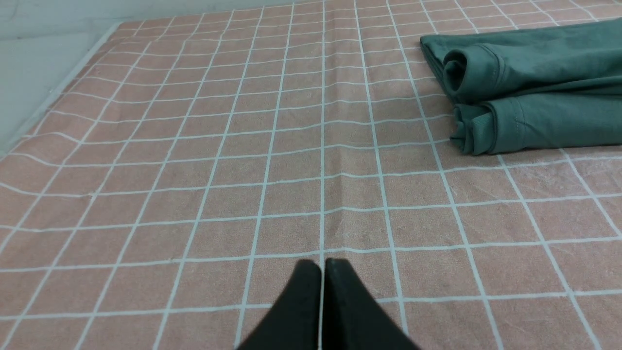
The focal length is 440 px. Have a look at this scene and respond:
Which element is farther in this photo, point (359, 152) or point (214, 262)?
point (359, 152)

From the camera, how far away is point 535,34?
0.502 meters

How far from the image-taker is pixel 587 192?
1.022 ft

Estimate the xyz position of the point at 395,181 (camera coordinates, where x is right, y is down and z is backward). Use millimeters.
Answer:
(64, 0, -343)

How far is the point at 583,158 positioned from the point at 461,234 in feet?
0.422

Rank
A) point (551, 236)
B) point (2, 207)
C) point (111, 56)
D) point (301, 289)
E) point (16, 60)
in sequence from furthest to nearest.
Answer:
point (16, 60) → point (111, 56) → point (2, 207) → point (551, 236) → point (301, 289)

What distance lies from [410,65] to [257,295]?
12.93 inches

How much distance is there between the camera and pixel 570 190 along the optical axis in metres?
0.314

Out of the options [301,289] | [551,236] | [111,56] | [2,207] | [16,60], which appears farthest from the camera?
[16,60]

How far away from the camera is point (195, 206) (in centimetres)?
34.6

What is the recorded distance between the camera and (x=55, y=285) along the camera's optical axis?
0.297 meters

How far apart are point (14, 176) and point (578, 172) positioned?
0.456 meters

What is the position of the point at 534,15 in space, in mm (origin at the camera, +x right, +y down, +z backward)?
(283, -211, -564)

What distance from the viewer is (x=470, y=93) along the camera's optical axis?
1.157 feet

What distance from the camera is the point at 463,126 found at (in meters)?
0.349

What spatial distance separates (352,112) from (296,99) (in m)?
0.067

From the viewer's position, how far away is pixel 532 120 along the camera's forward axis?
13.32 inches

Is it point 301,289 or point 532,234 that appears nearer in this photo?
point 301,289

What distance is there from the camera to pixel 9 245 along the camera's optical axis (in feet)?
1.076

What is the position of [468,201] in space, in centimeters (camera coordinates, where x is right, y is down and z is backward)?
(11.2, 1.5, -31.8)

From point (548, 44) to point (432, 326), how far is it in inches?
13.23

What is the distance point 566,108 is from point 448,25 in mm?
274
